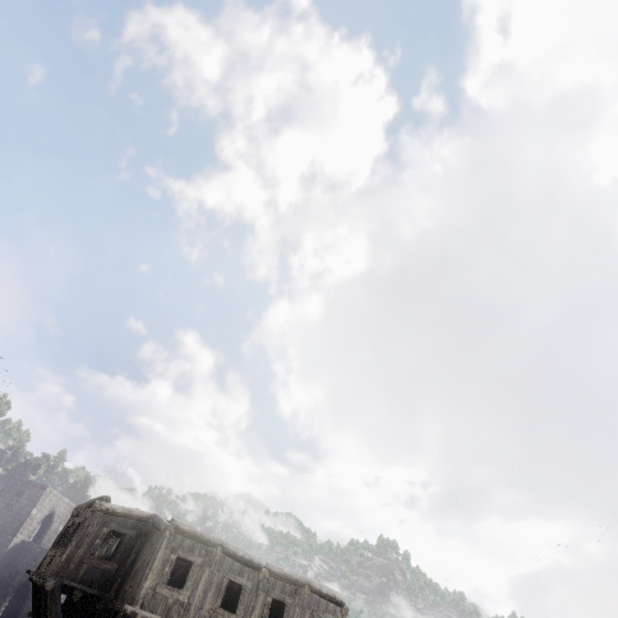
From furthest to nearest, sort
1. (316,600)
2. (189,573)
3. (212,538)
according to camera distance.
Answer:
(316,600), (212,538), (189,573)

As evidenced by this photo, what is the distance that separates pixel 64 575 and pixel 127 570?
7.08 feet

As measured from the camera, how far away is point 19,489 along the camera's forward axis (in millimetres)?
39062

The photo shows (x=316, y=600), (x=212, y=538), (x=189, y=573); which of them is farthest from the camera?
(x=316, y=600)

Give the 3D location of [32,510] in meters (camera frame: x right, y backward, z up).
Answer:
(-26.00, -37.71, -18.73)

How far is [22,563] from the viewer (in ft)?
118

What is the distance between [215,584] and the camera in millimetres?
15792

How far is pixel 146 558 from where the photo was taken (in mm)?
15154

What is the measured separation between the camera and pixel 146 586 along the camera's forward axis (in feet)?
46.9

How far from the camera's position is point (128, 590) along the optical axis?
48.1 feet

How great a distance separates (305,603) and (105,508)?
9173 mm

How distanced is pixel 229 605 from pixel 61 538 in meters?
8.04

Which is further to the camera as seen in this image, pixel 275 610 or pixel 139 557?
pixel 275 610

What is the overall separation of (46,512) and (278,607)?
32769 millimetres

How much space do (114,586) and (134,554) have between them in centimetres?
115

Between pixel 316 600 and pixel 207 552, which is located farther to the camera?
pixel 316 600

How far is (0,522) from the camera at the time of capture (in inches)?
1462

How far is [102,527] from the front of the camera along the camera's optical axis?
16.1 m

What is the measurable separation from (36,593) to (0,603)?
25244mm

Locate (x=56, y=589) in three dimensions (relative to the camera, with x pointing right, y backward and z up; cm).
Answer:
(-903, -1449, -993)

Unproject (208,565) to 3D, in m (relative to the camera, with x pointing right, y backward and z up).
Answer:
(-3.95, -15.93, -9.82)

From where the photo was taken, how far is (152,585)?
14.5 m
